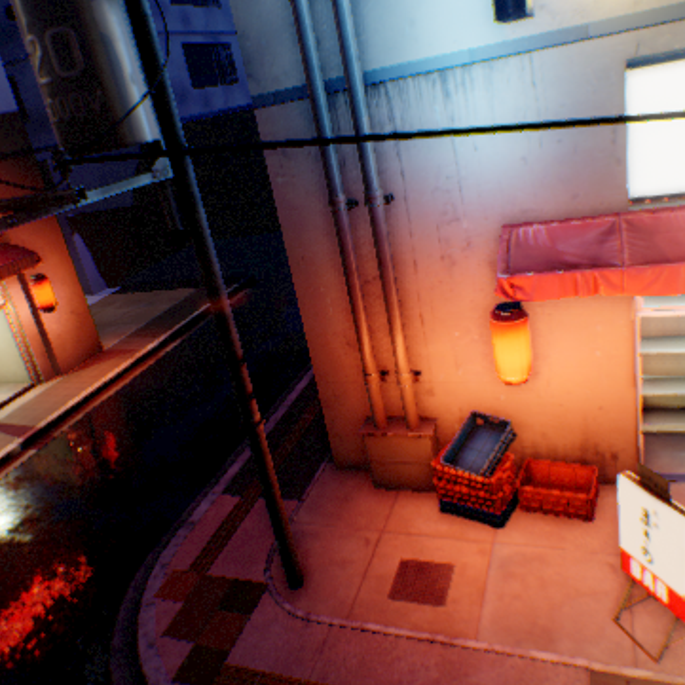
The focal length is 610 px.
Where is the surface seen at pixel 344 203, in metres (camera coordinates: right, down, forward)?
(0.02, -1.78, 7.67)

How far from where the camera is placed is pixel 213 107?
24080 millimetres

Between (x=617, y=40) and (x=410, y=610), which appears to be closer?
(x=617, y=40)

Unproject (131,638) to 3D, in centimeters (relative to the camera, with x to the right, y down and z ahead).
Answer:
(-267, 373, 781)

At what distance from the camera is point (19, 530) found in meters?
10.5

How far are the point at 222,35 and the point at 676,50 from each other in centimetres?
2283

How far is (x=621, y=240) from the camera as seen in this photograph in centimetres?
654

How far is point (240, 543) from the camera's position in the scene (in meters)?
8.77

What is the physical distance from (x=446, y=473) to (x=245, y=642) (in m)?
3.23

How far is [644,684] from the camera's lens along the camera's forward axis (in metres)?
5.91

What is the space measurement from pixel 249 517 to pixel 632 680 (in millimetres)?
5349

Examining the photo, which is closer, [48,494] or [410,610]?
[410,610]

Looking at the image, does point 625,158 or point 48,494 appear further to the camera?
point 48,494

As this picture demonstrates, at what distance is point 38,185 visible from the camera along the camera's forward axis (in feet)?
51.0

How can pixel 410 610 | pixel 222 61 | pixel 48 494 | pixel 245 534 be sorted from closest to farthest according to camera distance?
pixel 410 610 → pixel 245 534 → pixel 48 494 → pixel 222 61

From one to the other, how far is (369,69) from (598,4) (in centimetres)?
253

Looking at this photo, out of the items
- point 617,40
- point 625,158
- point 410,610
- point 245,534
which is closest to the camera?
point 617,40

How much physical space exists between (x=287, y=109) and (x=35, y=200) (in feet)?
14.3

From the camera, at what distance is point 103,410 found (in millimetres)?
14286

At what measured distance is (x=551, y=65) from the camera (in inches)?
257

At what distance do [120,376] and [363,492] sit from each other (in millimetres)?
9070

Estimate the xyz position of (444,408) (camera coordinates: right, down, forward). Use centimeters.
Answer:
(147, 94, 885)

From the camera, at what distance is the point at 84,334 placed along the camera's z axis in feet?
55.5
